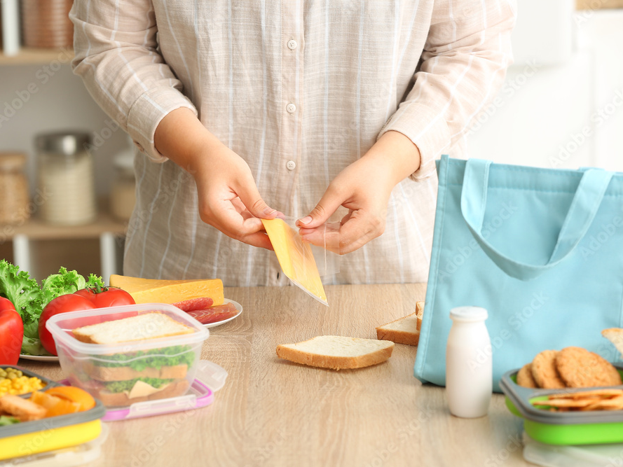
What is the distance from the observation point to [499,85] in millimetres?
1418

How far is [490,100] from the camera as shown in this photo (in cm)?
144

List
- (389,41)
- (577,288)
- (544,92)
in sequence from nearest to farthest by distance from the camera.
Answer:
(577,288), (389,41), (544,92)

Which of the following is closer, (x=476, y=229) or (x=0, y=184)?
(x=476, y=229)

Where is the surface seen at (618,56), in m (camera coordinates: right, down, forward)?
(1.03, -0.59, 2.41)

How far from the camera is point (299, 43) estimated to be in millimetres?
1349

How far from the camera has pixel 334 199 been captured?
1147 millimetres

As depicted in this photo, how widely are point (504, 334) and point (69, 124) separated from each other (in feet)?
7.52

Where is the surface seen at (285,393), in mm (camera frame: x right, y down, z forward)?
(-33, 202, 907)

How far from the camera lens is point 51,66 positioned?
269 cm

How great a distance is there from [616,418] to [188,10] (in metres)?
1.03

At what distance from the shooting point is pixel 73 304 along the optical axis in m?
1.02

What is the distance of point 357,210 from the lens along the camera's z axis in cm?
118

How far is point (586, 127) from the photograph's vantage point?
2.40 metres

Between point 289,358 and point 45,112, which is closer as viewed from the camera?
point 289,358

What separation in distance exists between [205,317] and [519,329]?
19.8 inches

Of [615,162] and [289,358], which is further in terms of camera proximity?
[615,162]

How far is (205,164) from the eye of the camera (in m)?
1.20

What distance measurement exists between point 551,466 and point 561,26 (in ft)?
6.13

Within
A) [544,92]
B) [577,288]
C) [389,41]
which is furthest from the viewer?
[544,92]

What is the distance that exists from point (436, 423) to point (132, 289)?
1.97 feet

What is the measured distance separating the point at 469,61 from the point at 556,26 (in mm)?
1056

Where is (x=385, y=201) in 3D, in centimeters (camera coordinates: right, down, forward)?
(12, -5, 120)
